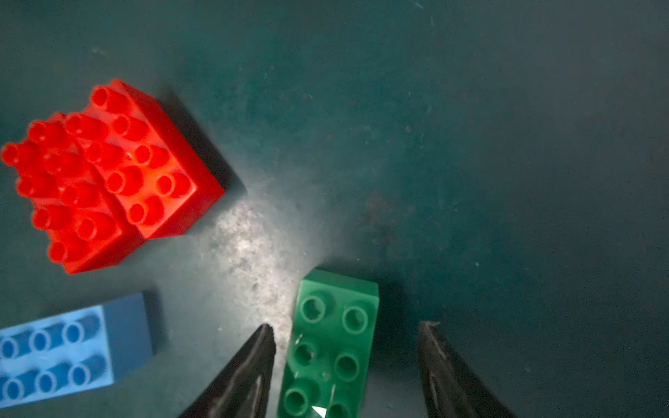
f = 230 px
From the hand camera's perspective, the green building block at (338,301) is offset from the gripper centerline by 0.6 inches up.
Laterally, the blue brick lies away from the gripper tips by 4.8 inches to the left.
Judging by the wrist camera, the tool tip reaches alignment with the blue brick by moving down.
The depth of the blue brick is 4.2 inches.
